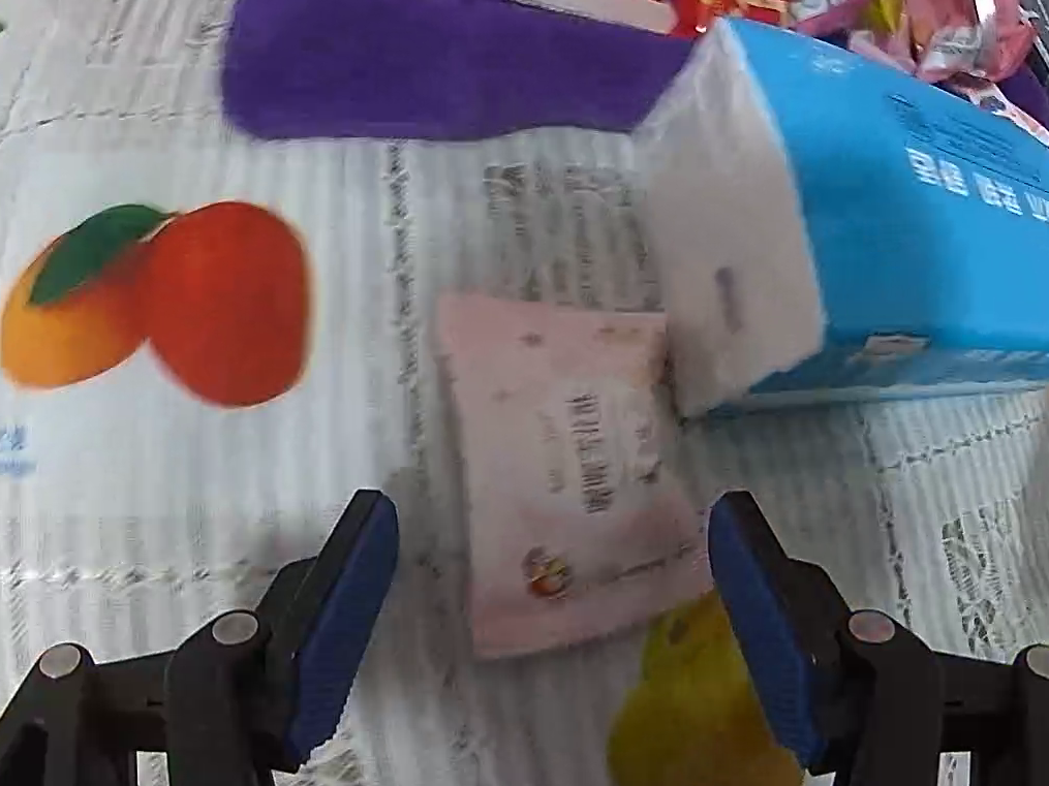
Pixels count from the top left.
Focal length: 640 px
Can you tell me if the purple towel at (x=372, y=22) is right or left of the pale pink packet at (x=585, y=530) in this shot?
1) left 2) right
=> 1
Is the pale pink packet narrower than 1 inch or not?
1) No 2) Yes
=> 1
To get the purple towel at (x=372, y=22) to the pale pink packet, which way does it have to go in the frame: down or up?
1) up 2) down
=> 2
